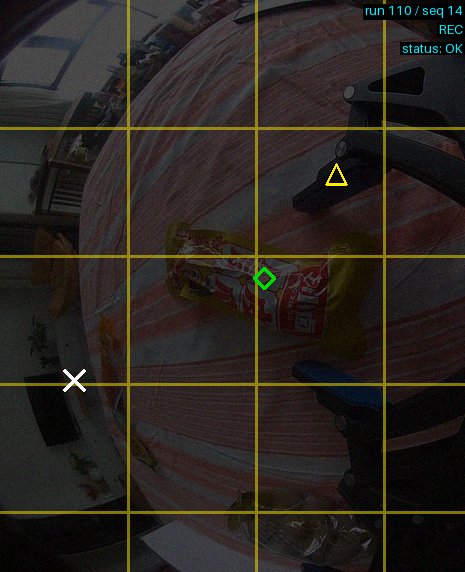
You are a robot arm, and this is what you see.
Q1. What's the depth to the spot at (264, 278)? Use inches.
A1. 4.3 inches

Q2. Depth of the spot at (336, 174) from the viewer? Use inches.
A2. 2.8 inches

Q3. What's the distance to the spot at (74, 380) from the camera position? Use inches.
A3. 70.9 inches

